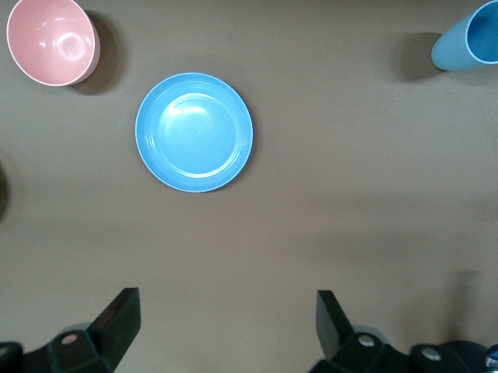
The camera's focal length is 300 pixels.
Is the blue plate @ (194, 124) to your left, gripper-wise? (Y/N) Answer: Y.
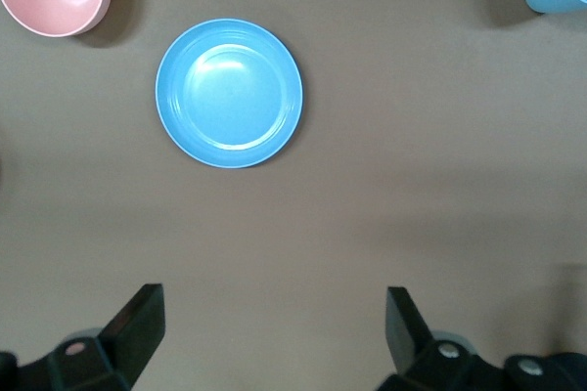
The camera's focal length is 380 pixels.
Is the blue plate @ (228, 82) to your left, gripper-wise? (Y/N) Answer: Y.
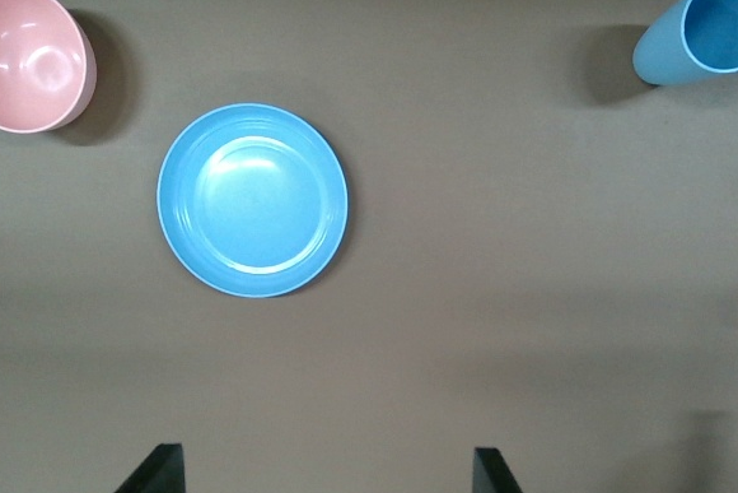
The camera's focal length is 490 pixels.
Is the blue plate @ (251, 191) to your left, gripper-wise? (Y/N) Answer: Y.
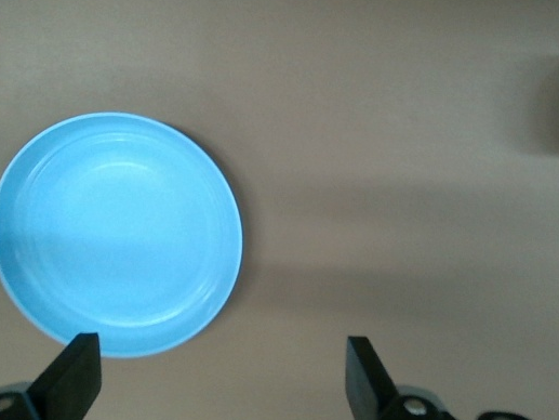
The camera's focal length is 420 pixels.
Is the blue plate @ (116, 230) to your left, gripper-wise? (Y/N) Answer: Y.
